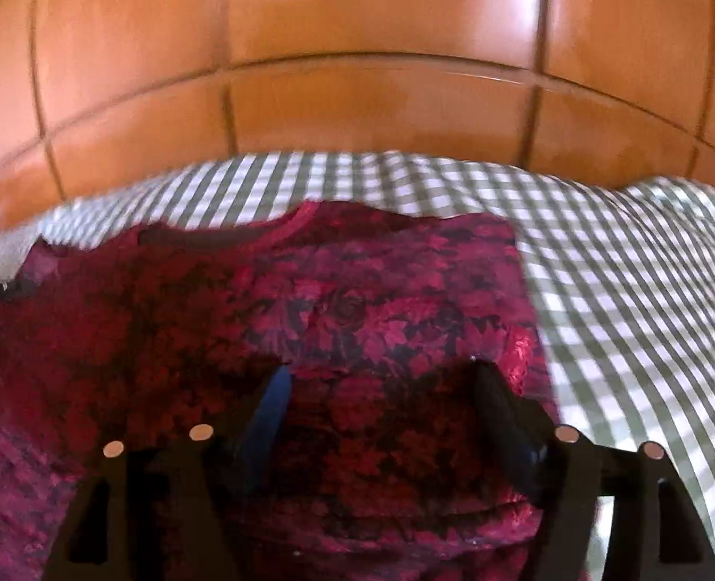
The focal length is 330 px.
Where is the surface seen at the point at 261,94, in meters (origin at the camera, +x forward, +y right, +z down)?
(0.350, -0.125, -0.246)

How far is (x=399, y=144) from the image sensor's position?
40.0 cm

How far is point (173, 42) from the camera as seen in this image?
0.938 ft

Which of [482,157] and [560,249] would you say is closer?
[560,249]

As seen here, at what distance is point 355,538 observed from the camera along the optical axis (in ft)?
0.277

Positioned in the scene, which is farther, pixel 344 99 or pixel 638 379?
pixel 344 99

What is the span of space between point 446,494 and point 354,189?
0.917 feet

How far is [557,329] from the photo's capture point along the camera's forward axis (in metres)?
0.187

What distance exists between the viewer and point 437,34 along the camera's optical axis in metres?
0.294

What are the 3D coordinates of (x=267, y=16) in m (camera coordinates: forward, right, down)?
(0.278, -0.113, -0.322)

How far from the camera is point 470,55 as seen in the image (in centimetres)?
30.7

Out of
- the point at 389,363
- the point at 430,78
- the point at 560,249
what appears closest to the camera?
the point at 389,363

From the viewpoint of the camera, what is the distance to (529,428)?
0.236ft

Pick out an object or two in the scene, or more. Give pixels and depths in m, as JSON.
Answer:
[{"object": "checked bedsheet", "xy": [621, 304], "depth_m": 0.202}]

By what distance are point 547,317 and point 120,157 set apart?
0.596 m

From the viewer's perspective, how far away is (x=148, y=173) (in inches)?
16.48

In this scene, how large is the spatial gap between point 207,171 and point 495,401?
39.2 centimetres

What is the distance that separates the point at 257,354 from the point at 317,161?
288 mm
